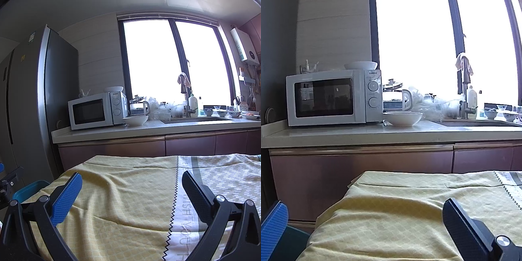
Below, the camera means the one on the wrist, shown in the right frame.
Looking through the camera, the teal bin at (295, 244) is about 12.2 in away.
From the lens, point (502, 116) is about 50.7 in away.
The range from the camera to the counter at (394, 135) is 27.3 in.
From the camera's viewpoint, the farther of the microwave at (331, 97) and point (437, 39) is point (437, 39).
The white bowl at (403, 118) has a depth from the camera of 33.2 in.
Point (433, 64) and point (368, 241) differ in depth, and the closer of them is point (368, 241).
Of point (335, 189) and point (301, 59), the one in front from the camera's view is point (335, 189).
